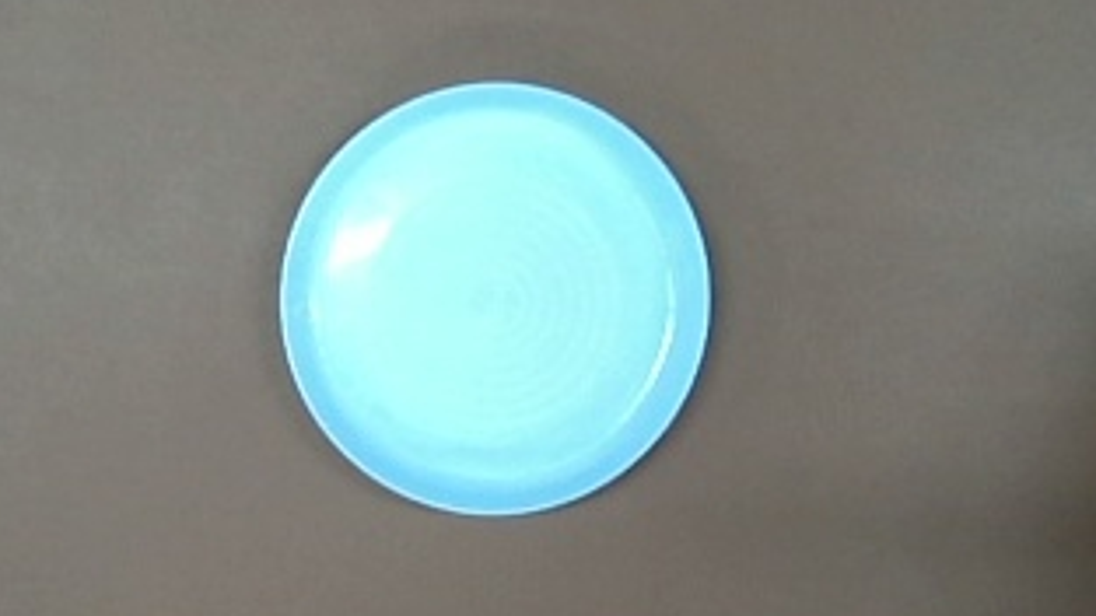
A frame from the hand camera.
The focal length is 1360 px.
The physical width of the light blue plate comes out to 186 millimeters.
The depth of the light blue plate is 598 millimeters.
